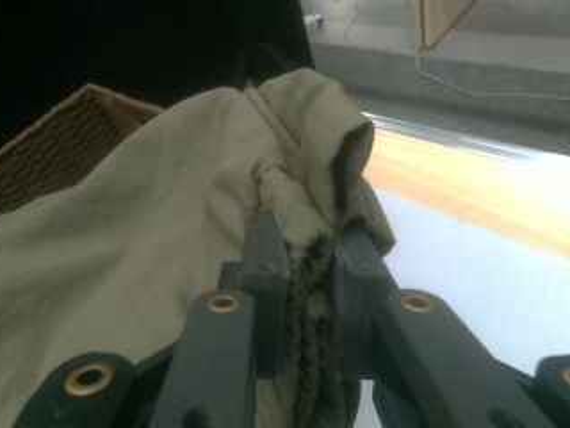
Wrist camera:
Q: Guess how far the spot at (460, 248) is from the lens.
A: 33.7 centimeters
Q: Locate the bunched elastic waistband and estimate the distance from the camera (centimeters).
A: (307, 268), 8.8 centimeters
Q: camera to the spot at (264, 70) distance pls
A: 157.5 centimeters
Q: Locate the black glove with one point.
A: not in this picture
